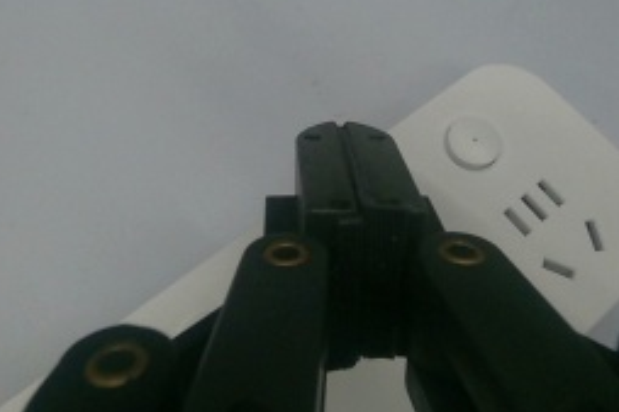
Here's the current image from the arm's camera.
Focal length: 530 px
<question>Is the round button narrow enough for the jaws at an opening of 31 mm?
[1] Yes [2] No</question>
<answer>1</answer>
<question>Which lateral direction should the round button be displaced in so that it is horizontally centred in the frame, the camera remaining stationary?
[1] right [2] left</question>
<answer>2</answer>
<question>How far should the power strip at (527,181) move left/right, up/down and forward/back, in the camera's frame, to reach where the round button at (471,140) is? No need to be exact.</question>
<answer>Left 13 mm, up 11 mm, forward 3 mm.</answer>
